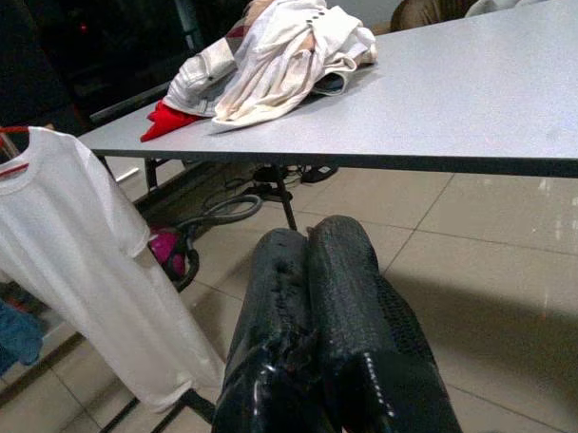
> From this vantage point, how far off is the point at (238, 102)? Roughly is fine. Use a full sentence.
The point at (238, 102) appears at a camera distance of 67 cm.
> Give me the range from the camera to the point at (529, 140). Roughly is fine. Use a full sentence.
The point at (529, 140) appears at a camera distance of 34 cm.
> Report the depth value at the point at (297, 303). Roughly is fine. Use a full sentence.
Along the camera's viewing axis, the point at (297, 303) is 7 cm out.
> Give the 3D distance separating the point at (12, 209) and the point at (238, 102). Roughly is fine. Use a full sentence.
In the real scene, the point at (12, 209) and the point at (238, 102) are separated by 46 cm, point to point.
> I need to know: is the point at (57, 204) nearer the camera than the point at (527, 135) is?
No
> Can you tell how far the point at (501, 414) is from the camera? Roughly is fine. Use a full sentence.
The depth of the point at (501, 414) is 83 cm.
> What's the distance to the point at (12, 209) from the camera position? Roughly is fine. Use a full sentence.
The photo places the point at (12, 209) at a depth of 70 cm.
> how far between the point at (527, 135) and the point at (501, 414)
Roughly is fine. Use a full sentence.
The distance of the point at (527, 135) from the point at (501, 414) is about 74 cm.
